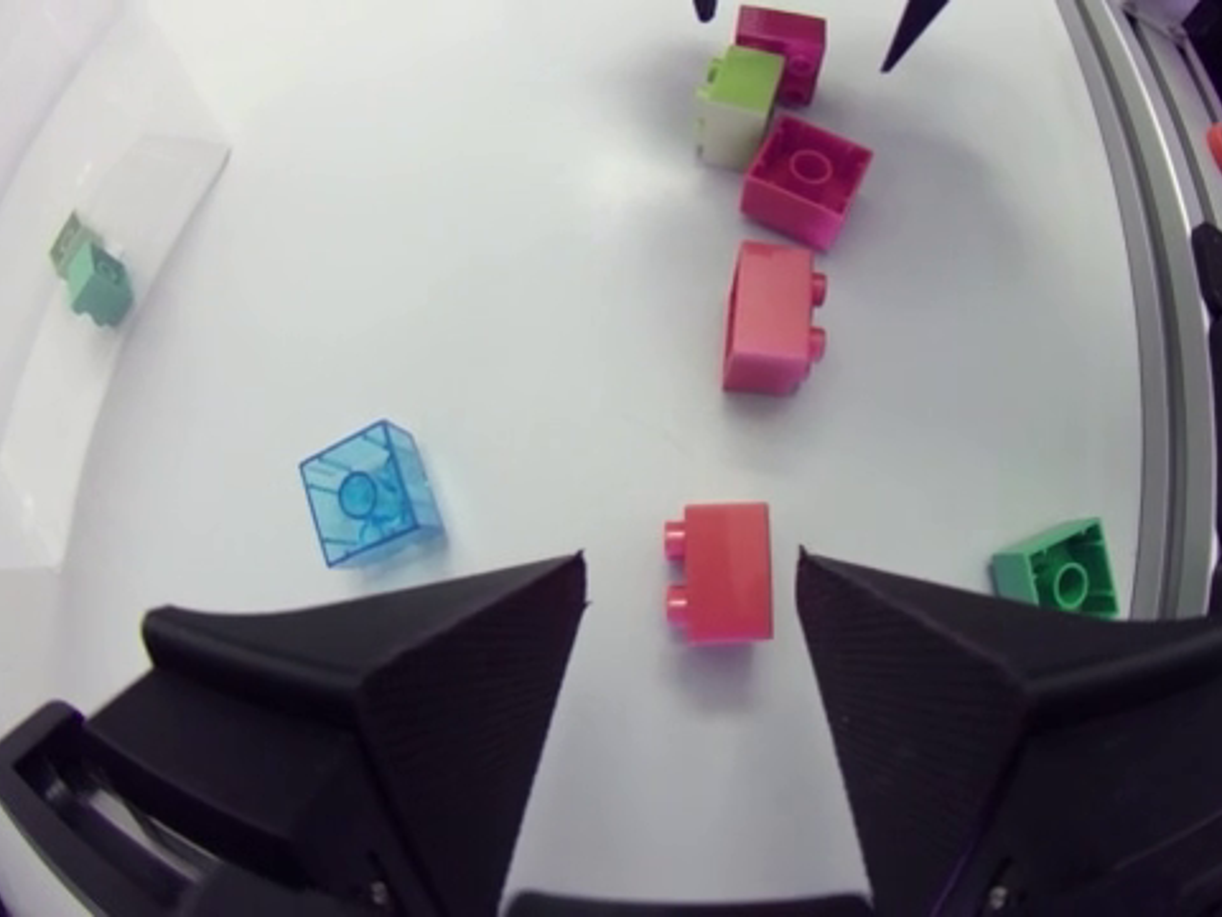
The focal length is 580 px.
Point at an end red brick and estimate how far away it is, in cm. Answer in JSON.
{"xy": [719, 566], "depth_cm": 12.5}
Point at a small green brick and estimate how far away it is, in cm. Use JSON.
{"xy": [1057, 566], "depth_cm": 13.7}
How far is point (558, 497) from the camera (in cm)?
15.8
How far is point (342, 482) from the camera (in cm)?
13.7
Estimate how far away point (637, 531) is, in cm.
15.7
